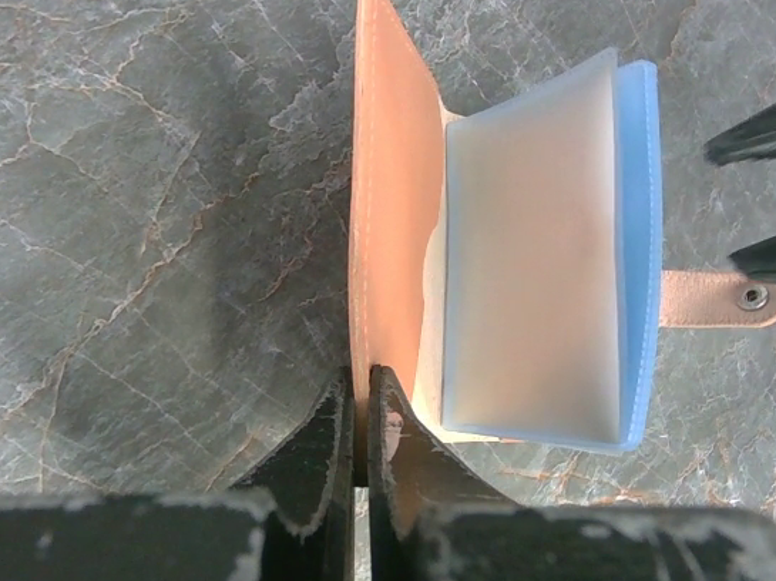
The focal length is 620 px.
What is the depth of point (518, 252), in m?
0.154
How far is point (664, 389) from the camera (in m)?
0.239
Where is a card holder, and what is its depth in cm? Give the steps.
Location: (514, 296)
Edges: (560, 443), (578, 66)
Size in pixels = √((578 − 560)² + (443 − 66)²) = 377 px
Real size ≈ 9.1 cm
Depth = focal length × real size ÷ size in pixels = 620 × 9.1 ÷ 377 = 15.0 cm
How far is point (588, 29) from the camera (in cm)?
23.2
